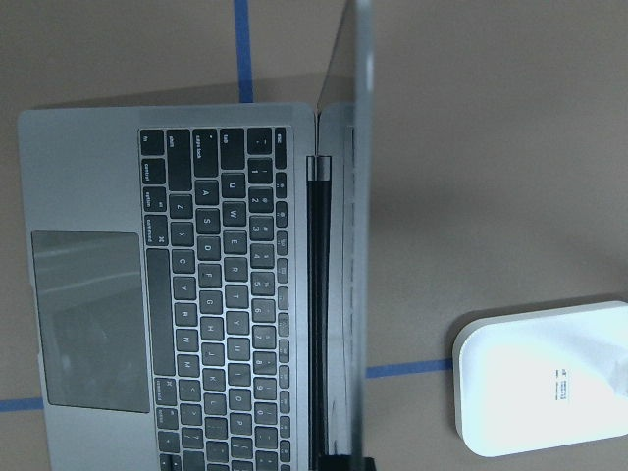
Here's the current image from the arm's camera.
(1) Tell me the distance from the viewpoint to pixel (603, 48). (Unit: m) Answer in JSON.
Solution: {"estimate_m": 0.348}
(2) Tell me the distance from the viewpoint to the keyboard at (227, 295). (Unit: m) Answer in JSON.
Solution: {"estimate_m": 0.325}
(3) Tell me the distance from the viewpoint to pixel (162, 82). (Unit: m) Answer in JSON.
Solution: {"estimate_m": 0.324}
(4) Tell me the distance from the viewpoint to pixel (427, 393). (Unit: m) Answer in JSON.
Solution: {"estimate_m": 0.384}
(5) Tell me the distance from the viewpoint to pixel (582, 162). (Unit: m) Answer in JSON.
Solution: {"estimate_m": 0.361}
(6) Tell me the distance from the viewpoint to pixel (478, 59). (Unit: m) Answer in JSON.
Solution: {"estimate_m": 0.341}
